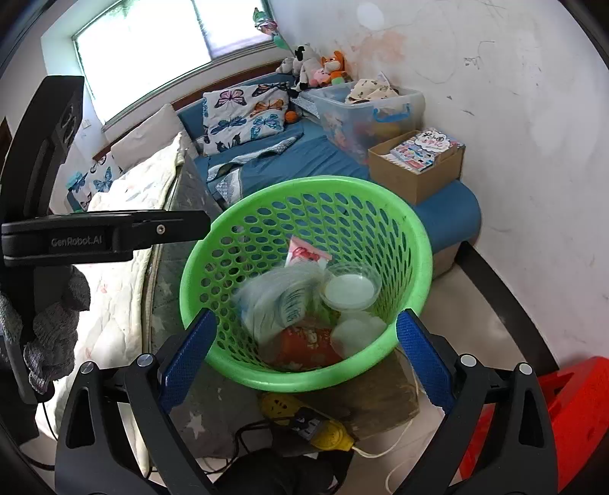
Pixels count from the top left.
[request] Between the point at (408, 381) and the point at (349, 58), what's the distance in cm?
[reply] The distance is about 134.4 centimetres.
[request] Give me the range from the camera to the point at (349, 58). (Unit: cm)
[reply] Roughly 92.1 centimetres.
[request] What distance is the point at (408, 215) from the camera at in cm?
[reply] 22.9 centimetres, roughly.
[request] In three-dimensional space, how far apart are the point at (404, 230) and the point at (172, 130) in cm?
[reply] It's about 163.9 centimetres.
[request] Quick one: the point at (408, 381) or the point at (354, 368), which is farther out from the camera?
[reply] The point at (408, 381) lies farther out.
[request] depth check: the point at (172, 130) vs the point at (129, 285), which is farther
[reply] The point at (172, 130).
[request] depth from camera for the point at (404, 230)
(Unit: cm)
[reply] I'd say 23.6 centimetres.
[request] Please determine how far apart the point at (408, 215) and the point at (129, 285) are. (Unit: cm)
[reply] Close to 31.9 centimetres.
